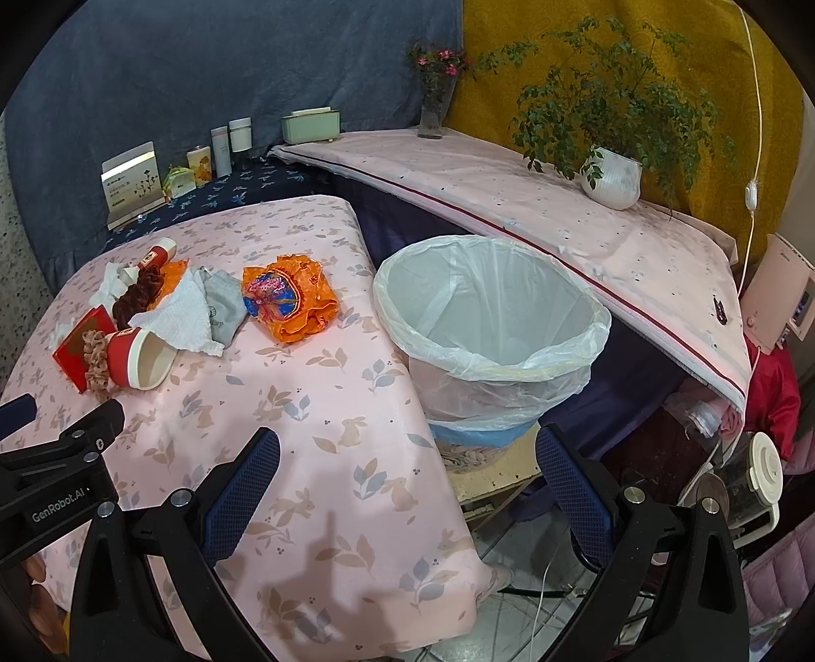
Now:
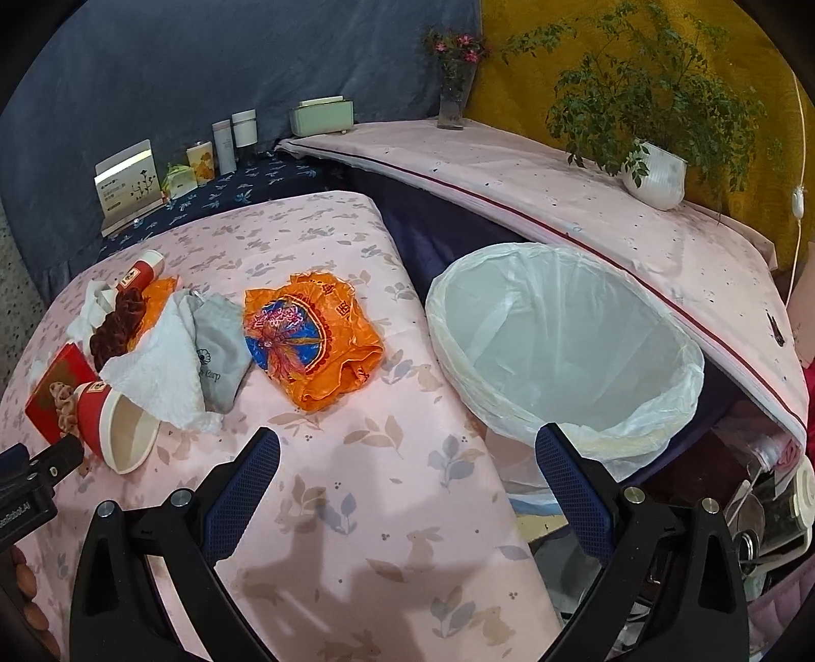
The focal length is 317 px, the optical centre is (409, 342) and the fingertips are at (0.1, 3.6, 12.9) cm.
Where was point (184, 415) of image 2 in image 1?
[198, 341]
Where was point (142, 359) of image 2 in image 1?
[166, 310]
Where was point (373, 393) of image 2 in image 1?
[330, 334]
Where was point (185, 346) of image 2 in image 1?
[200, 300]
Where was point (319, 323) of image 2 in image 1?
[296, 289]
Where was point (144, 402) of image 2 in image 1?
[167, 336]
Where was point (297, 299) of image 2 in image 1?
[281, 272]
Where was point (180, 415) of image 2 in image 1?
[195, 341]
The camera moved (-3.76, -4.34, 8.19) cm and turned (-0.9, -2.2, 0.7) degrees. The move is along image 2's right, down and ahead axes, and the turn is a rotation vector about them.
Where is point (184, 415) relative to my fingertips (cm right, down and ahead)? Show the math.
Same point in image 1: (198, 341)
Lens distortion: too large to triangulate
Depth ≈ 14.5 cm
Right of the camera ≈ -12.9 cm
Down from the camera ≈ 4.2 cm
From the fingertips = (right, down, depth) - fingertips = (-12.9, 4.2, 14.5) - (0.1, 3.6, 12.9) = (-13.0, 0.6, 1.6) cm
Is that point where the fingertips would close? no
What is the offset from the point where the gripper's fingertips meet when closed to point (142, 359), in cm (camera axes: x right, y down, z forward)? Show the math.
Same point in image 1: (166, 310)
Lens distortion: too large to triangulate
Depth ≈ 16.2 cm
Right of the camera ≈ -18.7 cm
Down from the camera ≈ 1.2 cm
From the fingertips = (right, down, depth) - fingertips = (-18.7, 1.2, 16.2) - (0.1, 3.6, 12.9) = (-18.8, -2.4, 3.3) cm
Is that point where the fingertips would close? no
